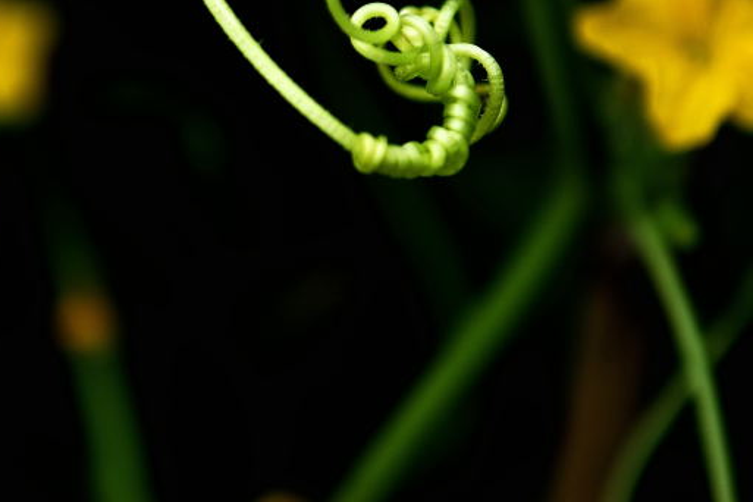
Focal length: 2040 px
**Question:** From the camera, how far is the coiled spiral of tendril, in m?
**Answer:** 0.222m

